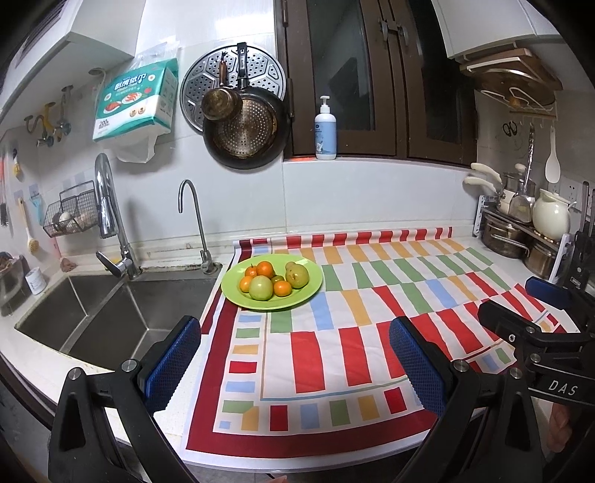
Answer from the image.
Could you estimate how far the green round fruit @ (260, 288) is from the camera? 0.431 m.
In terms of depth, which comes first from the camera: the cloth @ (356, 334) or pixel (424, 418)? Pixel (424, 418).
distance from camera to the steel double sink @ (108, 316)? 0.423 m.
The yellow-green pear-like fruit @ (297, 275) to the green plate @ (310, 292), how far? 0.044 m.
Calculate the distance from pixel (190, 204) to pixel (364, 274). 0.519 m.
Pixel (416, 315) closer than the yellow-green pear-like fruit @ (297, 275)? Yes.
